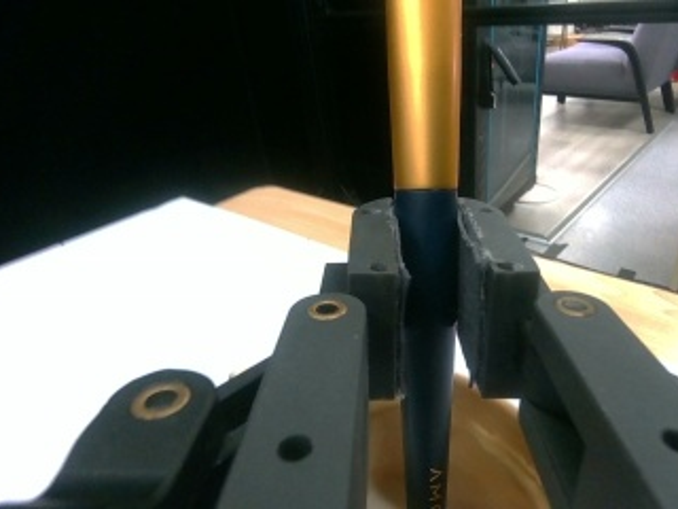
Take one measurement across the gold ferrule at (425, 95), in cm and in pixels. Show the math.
Actual size: about 1.2 cm
Endpoints: (390, 95), (458, 95)
Apparent size = 458 - 390 = 68 px
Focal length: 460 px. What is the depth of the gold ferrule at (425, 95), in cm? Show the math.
Distance from the camera = focal length * actual size / apparent size = 460 * 1.2 / 68 = 8.1 cm
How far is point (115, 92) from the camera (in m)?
0.761
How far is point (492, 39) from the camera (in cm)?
128.8
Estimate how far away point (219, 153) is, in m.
0.971
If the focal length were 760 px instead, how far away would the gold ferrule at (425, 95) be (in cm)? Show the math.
Distance from the camera = focal length * actual size / apparent size = 760 * 1.2 / 68 = 13.4 cm
